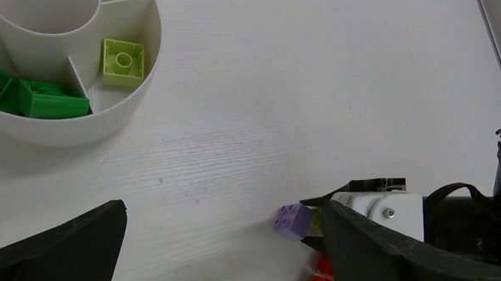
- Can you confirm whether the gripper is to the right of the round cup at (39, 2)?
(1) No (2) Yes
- (2) Yes
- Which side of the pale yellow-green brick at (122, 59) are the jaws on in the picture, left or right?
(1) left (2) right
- (2) right
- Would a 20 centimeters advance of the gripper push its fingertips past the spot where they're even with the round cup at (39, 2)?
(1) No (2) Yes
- (2) Yes
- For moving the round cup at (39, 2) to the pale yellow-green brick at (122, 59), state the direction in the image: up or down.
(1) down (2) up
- (1) down
